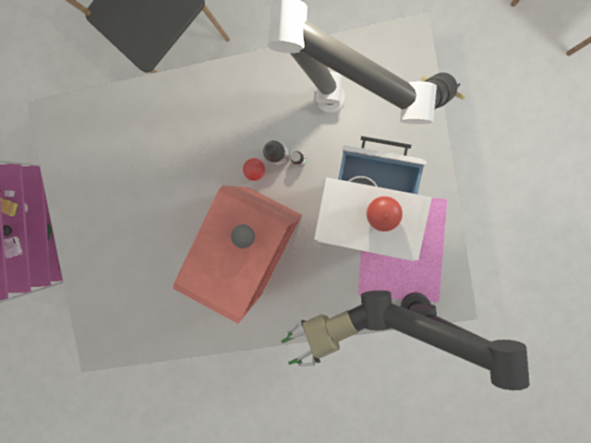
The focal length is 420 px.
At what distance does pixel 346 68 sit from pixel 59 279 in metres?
2.19

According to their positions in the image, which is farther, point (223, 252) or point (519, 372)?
point (223, 252)

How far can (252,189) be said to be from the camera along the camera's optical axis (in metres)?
1.50

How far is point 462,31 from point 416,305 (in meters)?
1.61

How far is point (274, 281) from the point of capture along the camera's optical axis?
153.0 cm

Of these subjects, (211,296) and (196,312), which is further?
(196,312)

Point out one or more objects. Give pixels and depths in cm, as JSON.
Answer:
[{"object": "ball", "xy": [242, 236], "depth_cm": 112.3}, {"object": "bottle", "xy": [276, 152], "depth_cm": 131.8}]

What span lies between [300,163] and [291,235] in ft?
0.87

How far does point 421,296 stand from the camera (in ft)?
4.72

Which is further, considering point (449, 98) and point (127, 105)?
point (127, 105)

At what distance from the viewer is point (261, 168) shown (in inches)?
56.96

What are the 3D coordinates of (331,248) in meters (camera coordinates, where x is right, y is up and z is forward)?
(0.130, -0.097, 1.498)

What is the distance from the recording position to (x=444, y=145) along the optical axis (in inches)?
56.38

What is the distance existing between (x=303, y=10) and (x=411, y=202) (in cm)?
47.8

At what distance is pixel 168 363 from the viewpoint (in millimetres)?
2512

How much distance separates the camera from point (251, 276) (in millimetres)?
1195

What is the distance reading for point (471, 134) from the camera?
2233 mm

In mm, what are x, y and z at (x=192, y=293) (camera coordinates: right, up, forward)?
(-298, -210, 1218)
